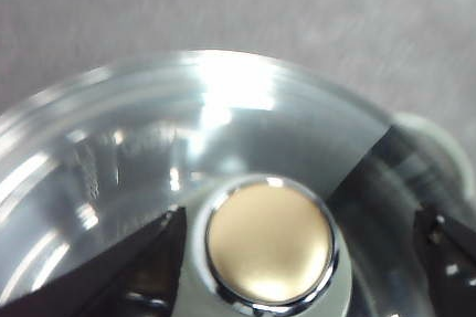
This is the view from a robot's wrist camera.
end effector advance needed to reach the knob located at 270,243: 0.02 m
